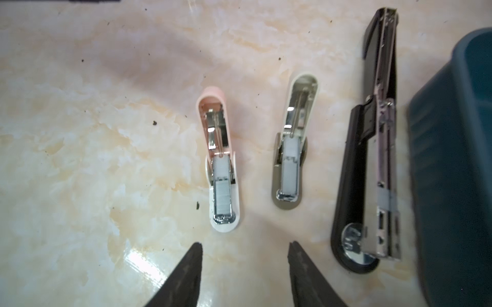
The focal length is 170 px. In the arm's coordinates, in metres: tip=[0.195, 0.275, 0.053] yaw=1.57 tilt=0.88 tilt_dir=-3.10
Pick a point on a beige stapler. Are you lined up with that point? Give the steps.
Beige stapler: pixel (290, 141)
Spot straight below the gripper: (246, 245)
Gap right in the image ≈ 0.042 m
Gap up in the image ≈ 0.080 m
Image right, in the arm's axes = (cos(yaw), sin(yaw)) = (cos(1.57), sin(1.57)) = (0.001, 1.000)
Image up, in the arm's axes = (-sin(yaw), cos(yaw)) = (-1.000, 0.001)
Move = gap right × image right + gap up × image up = 0.042 × (0.001, 1.000) + 0.080 × (-1.000, 0.001) = (-0.080, 0.042) m
New position = tip + move = (0.195, 0.275) + (-0.080, 0.042) = (0.115, 0.317) m
Length of the move = √((-0.080)² + 0.042²) = 0.090 m
Lined up (within 0.02 m)? 0.090 ≥ 0.02, so no
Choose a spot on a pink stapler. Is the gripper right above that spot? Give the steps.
Pink stapler: pixel (221, 159)
Spot straight below the gripper: (246, 245)
Gap right in the image ≈ -0.021 m
Gap up in the image ≈ 0.065 m
Image right, in the arm's axes = (cos(yaw), sin(yaw)) = (cos(1.57), sin(1.57)) = (0.001, 1.000)
Image up, in the arm's axes = (-sin(yaw), cos(yaw)) = (-1.000, 0.001)
Move = gap right × image right + gap up × image up = -0.021 × (0.001, 1.000) + 0.065 × (-1.000, 0.001) = (-0.065, -0.021) m
New position = tip + move = (0.195, 0.275) + (-0.065, -0.021) = (0.130, 0.254) m
Length of the move = √((-0.065)² + (-0.021)²) = 0.068 m
Lined up (within 0.02 m)? 0.068 ≥ 0.02, so no
